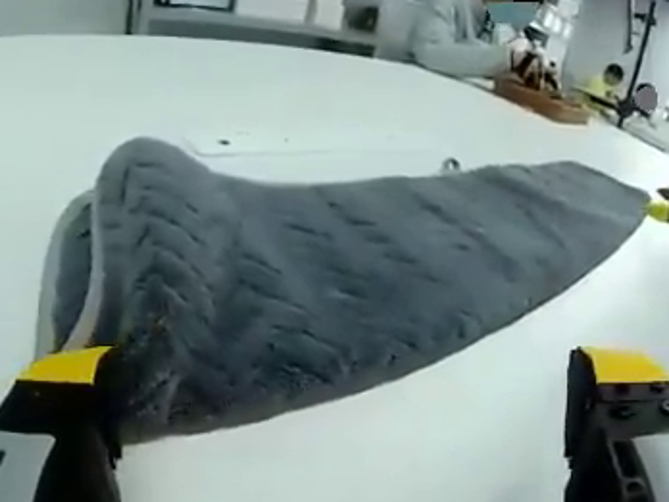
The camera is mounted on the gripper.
Q1. Depth reading at the spot at pixel [493, 25] (cm)? Roughly is fine.
A1. It's roughly 129 cm from the lens.

Q2. What's the depth to the spot at pixel [433, 79] (cm)? Roughly is fine.
A2. The depth is 102 cm.

Q3. Tell me the distance between the spot at pixel [162, 262] and the spot at pixel [433, 79]. (in cm) Roughly is fine.
A3. My estimate is 104 cm.

Q4. Roughly how far is the spot at pixel [644, 287] from the spot at pixel [520, 197] in the actual scene (cm)? Roughly is fine.
A4. roughly 16 cm

